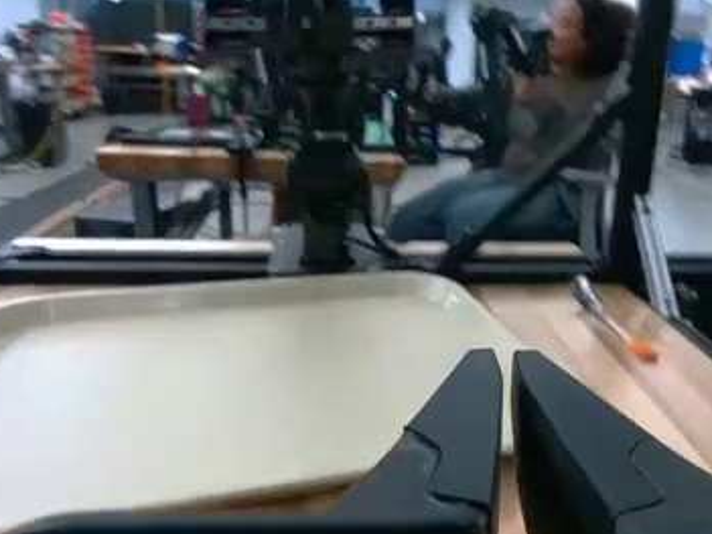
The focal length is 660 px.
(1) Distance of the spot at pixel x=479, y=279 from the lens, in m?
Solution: approximately 0.776 metres
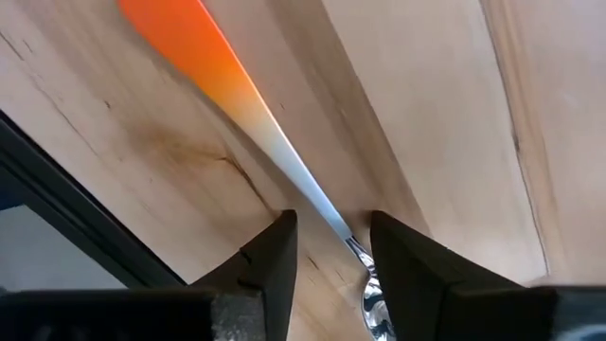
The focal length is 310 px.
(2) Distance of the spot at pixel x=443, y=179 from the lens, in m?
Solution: approximately 0.099 metres
